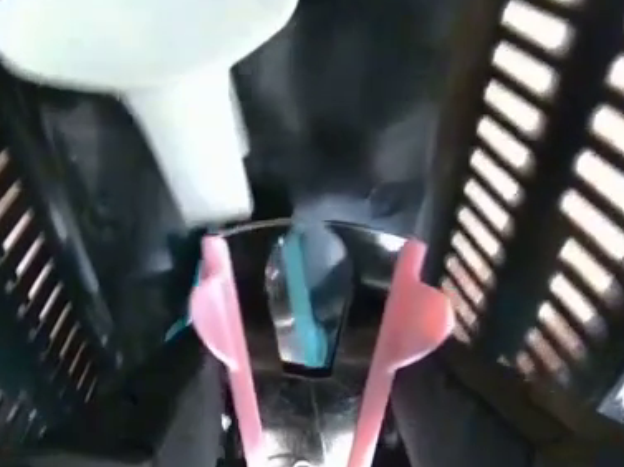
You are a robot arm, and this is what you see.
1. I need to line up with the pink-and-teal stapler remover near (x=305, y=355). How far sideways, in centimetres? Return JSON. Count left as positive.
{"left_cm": 0.3}
